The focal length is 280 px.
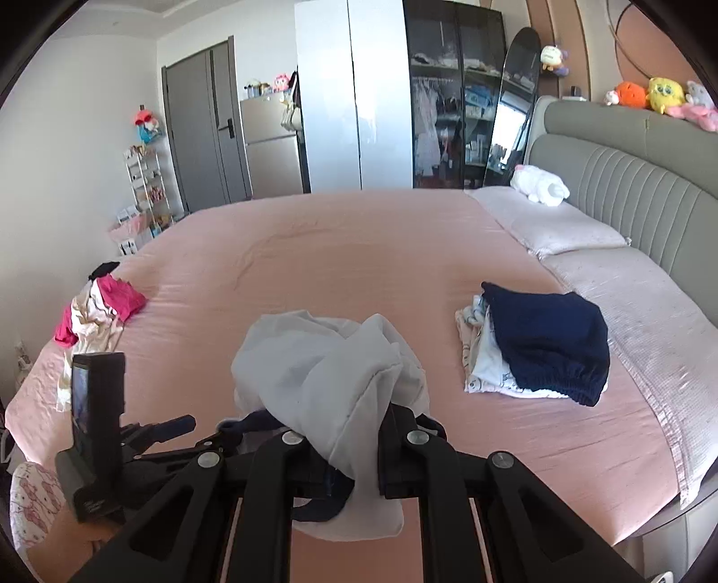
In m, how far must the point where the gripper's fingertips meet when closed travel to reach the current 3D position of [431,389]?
0.231

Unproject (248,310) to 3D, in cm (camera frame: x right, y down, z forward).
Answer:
(-20.3, 0.0, 49.0)

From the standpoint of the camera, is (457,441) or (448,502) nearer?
(448,502)

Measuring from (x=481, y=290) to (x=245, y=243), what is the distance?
655 mm

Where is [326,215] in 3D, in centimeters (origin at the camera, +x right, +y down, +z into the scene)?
(-10.3, -32.2, 89.9)

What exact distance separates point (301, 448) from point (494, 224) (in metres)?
0.897

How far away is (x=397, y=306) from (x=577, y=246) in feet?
2.246

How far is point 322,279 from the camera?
559 millimetres

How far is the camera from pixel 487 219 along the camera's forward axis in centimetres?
81.4

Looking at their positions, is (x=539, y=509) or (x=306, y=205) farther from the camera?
(x=306, y=205)

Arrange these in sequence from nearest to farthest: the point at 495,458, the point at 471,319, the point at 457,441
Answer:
the point at 495,458 → the point at 457,441 → the point at 471,319

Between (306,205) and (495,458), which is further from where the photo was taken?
(306,205)

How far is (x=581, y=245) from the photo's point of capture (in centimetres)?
65.1

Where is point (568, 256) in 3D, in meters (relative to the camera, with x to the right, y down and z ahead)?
(0.594, -0.152, 0.602)

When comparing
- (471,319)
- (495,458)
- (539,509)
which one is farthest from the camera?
(471,319)

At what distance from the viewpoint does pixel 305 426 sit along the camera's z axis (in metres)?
0.086

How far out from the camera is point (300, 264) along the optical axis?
61.9 centimetres

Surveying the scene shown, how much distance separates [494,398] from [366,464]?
289 millimetres

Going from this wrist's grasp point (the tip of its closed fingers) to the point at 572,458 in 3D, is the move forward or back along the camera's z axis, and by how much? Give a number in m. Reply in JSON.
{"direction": "forward", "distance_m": 0.087}

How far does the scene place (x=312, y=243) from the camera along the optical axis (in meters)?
0.713

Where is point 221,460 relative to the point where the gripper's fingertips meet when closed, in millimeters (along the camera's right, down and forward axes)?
(-41, 8, -63)

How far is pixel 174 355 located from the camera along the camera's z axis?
40.1 centimetres

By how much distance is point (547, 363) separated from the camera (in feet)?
0.967

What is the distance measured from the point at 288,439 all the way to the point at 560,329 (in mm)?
396

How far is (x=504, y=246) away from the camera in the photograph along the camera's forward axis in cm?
64.7

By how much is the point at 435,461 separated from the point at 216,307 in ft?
1.767

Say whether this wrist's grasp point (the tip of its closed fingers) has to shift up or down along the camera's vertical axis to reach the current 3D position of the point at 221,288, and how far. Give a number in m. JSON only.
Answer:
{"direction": "up", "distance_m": 0.086}
